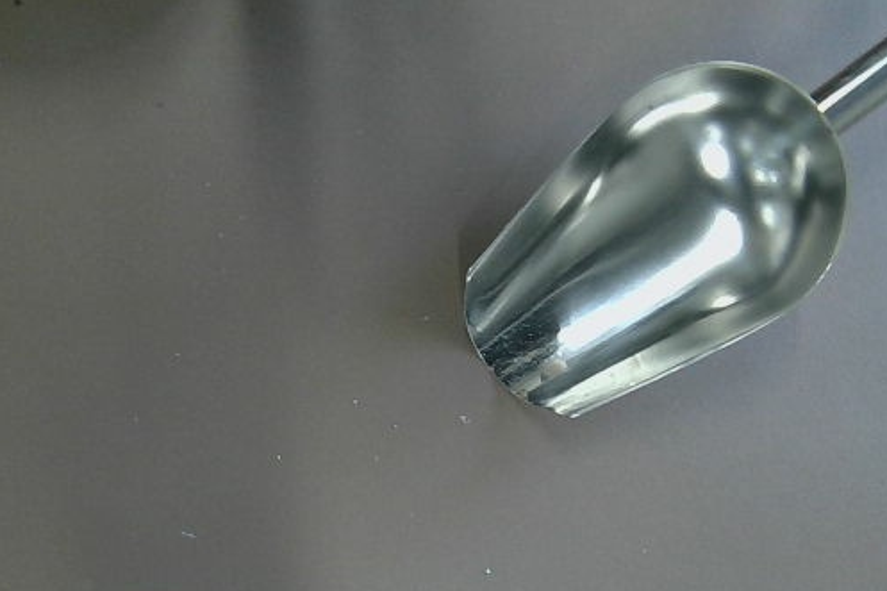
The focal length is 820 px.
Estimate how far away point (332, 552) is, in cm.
33.1
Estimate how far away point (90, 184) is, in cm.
32.0
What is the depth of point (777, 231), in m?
0.308
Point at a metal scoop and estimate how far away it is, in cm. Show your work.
Position in the image: (691, 222)
Edge pixels: (663, 75), (836, 248)
Span in pixels = √((836 - 663)² + (248 - 75)²) = 245 px
True span ≈ 9.1 cm
Distance from the camera = focal length × true span / span in pixels = 820 × 9.1 / 245 = 30.5 cm
